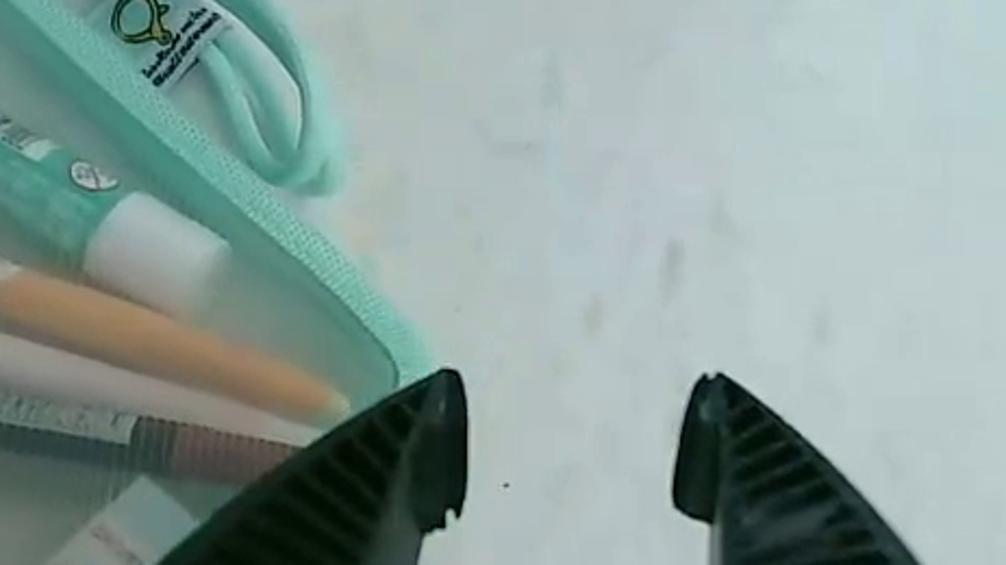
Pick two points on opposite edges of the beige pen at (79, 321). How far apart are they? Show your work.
Actual size ≈ 1.3 cm
Edge pixels: (69, 349), (91, 290)
Size in pixels = √((91 − 69)² + (349 − 290)²) = 63 px
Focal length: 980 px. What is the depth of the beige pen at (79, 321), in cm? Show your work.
Distance = focal length × actual size / size in pixels = 980 × 1.3 / 63 = 20.2 cm
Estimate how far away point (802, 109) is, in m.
0.326
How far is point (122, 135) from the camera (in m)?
0.238
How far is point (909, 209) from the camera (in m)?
0.320
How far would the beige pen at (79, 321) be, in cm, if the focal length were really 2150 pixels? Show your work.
Distance = focal length × actual size / size in pixels = 2150 × 1.3 / 63 = 44.4 cm
